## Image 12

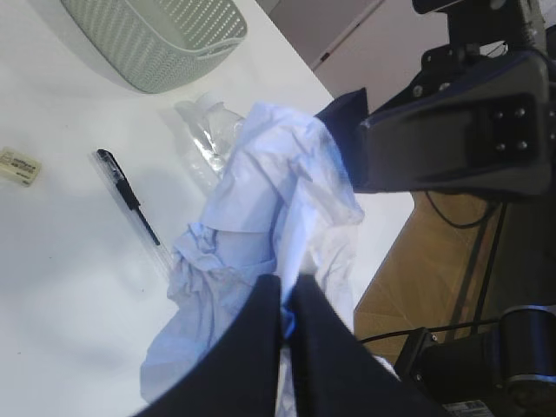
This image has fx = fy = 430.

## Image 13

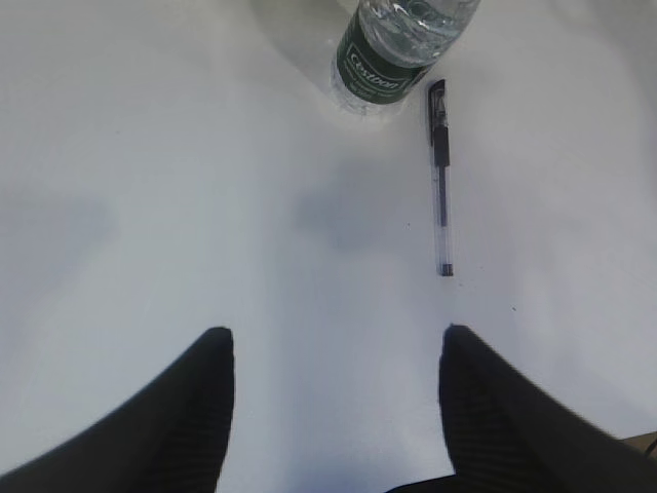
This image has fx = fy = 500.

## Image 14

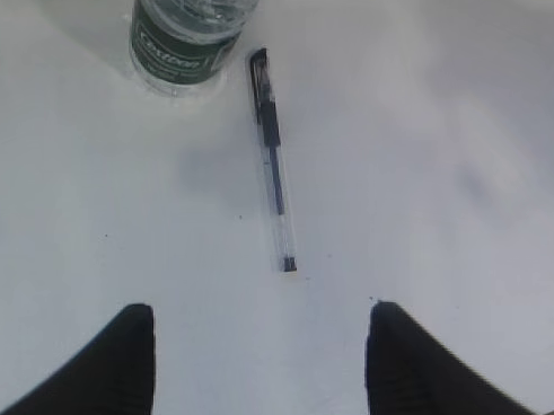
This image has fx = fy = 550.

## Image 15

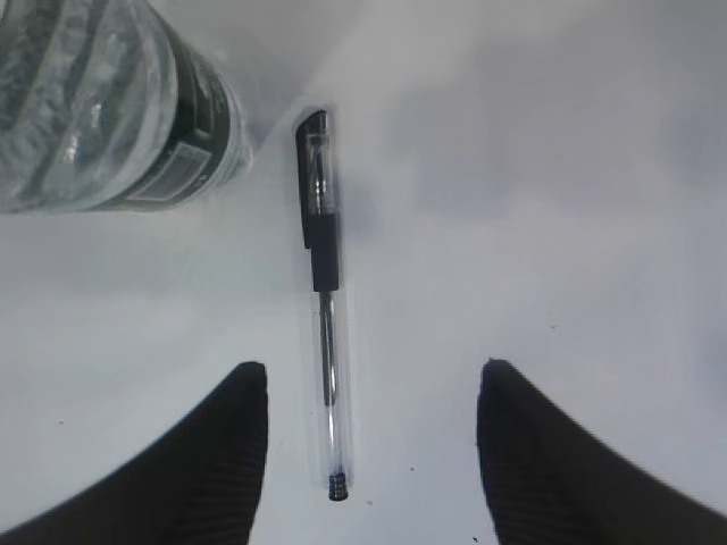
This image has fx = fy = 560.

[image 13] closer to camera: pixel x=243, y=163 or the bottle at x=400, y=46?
the bottle at x=400, y=46
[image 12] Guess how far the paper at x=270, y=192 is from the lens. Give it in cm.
about 13.7 cm
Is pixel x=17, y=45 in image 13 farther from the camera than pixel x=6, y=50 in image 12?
no
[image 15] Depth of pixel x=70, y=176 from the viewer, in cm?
about 11.4 cm
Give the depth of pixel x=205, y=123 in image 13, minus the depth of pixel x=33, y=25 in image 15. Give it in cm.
24.8 cm
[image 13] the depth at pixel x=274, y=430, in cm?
about 33.1 cm
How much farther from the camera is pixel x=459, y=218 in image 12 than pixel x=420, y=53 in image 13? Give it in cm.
201.5 cm
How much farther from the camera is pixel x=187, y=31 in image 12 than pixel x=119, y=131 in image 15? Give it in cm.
45.7 cm
